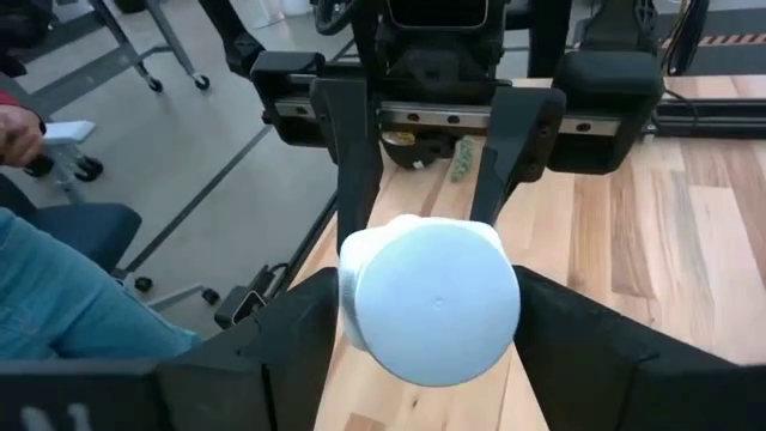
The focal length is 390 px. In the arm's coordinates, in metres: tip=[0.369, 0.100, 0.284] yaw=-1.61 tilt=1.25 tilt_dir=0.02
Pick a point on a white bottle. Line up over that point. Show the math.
White bottle: at (426, 275)
Spot straight below the gripper: (427, 286)
Offset right in the image ~ 0.000 m
Offset up in the image ~ -0.009 m, ignoring height (the point only appears above the landing spot because of the viewpoint)
Image right, in the arm's axes = (cos(yaw), sin(yaw)) = (cos(-1.61), sin(-1.61)) = (-0.039, -0.999)
Image up, in the arm's axes = (-sin(yaw), cos(yaw)) = (0.999, -0.039)
Move = offset right * image right + offset up * image up = 0.000 * (-0.039, -0.999) + (-0.009) * (0.999, -0.039) = (-0.009, 0.000) m
New position = tip + move = (0.369, 0.100) + (-0.009, 0.000) = (0.360, 0.100) m
Length of the move = sqrt((-0.009)**2 + 0.000**2) = 0.009 m
Lined up to begin with (within 0.02 m)? 0.009 < 0.02, so yes
